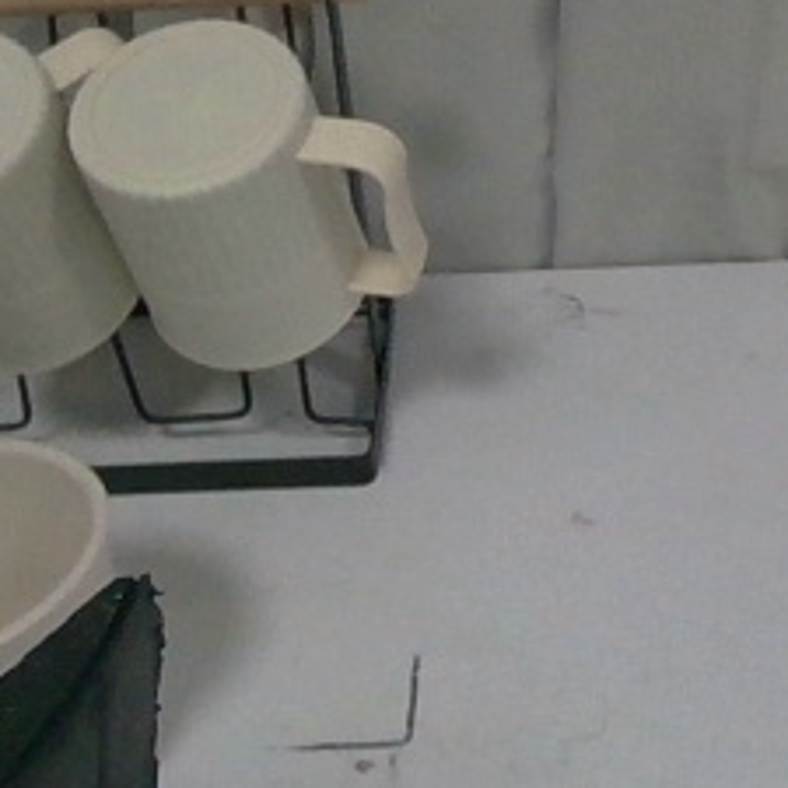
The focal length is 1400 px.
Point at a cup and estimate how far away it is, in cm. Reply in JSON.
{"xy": [211, 159], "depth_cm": 41.7}
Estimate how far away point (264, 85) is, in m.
0.432
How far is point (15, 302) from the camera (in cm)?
45.4
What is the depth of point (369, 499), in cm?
50.9
